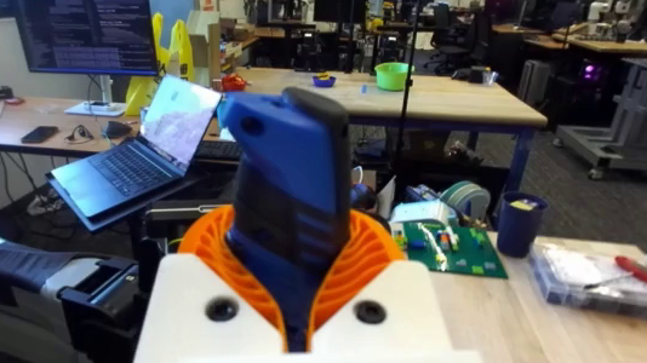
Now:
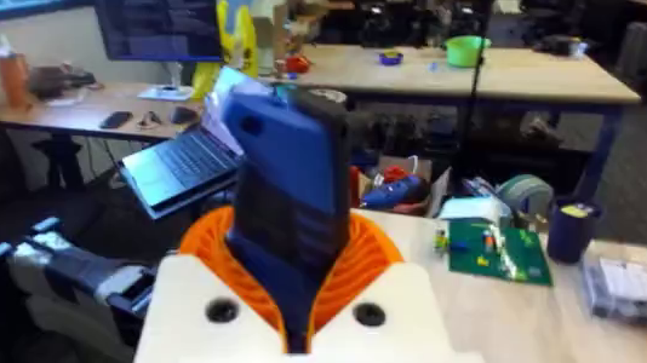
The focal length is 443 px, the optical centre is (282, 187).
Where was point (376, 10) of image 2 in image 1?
[308, 35]
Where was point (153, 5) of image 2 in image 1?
[81, 14]
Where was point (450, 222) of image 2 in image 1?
[403, 224]
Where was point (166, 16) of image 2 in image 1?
[96, 26]
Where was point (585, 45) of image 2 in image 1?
[496, 74]
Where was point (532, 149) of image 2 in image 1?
[456, 167]
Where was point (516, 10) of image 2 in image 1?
[428, 46]
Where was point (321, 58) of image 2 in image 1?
[256, 79]
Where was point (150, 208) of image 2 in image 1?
[87, 220]
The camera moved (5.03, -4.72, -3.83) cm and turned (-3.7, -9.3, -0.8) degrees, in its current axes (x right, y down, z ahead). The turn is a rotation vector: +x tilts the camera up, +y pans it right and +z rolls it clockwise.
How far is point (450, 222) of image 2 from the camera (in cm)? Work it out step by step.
Same point in image 1: (403, 224)
Lens distortion: small
Corrected for the turn = (403, 224) rotated by (3.7, 9.3, 0.8) degrees = (484, 199)
Parallax in x = 484 − 450 = 34 px
Pixels from centre = 484 − 282 = 202 px
Depth = (focal length × move right − pixels from centre × move ahead) / parallax = (443 × 5.03 − 202 × (-3.83)) / 34 = (2228.29 − (-773.66)) / 34 = 3001.95 / 34 = 88.3 cm
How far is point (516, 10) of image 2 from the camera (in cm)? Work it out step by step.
Same point in image 1: (428, 46)
Lens distortion: small
Corrected for the turn = (428, 46) rotated by (3.7, 9.3, 0.8) degrees = (520, 5)
Parallax in y = 5 − 10 = -5 px, too small to triangulate
Estimated depth ≈ 583.1 cm
